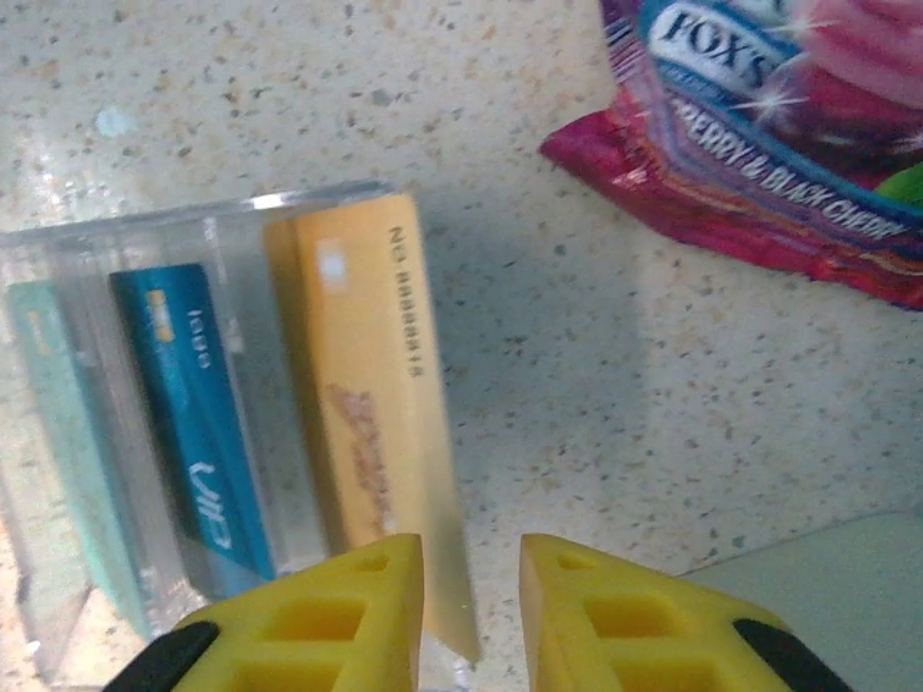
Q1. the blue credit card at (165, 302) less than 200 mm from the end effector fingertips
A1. yes

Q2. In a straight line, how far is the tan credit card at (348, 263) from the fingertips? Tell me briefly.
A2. Looks like 56 mm.

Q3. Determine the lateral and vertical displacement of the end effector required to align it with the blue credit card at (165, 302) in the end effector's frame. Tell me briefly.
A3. Go 63 mm to the left and 30 mm up.

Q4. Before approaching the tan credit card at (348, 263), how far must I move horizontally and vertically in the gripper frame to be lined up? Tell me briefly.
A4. Go 22 mm to the left and 42 mm up.

